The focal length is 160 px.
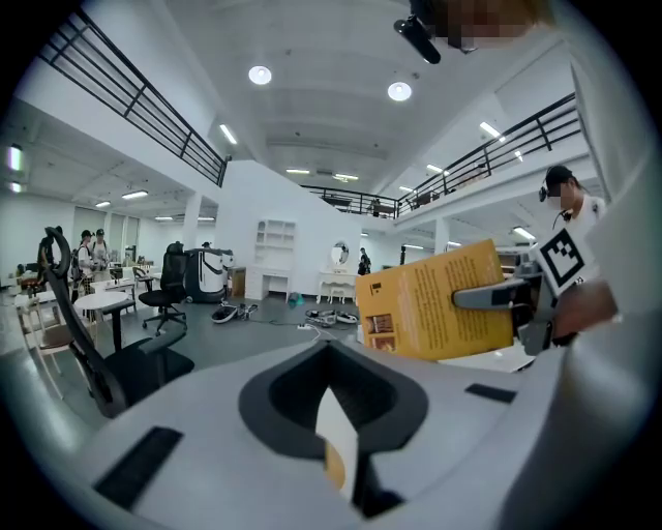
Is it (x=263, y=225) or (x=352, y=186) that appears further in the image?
(x=352, y=186)

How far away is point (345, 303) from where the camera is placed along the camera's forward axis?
150.76 inches

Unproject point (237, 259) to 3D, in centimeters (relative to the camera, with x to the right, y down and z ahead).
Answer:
(-236.8, -15.5, 366.4)

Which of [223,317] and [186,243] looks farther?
[186,243]

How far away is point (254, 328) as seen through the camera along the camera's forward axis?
2.059 m

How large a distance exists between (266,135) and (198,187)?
14.785 ft

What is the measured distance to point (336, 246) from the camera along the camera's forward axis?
4094 millimetres

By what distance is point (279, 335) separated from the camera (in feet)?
6.487

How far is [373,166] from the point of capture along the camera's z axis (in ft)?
22.143

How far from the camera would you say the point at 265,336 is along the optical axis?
190.3 centimetres

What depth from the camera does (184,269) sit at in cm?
178.9

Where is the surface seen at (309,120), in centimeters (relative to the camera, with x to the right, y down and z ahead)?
(-73.1, -532.7, 449.1)

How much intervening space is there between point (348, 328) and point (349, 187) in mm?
8527

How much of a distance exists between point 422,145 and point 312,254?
16.992 ft

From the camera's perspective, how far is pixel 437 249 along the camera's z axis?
132.59 inches

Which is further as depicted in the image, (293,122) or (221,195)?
(293,122)

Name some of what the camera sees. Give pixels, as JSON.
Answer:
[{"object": "book", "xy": [435, 310]}]

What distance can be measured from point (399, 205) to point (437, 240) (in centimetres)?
314.7
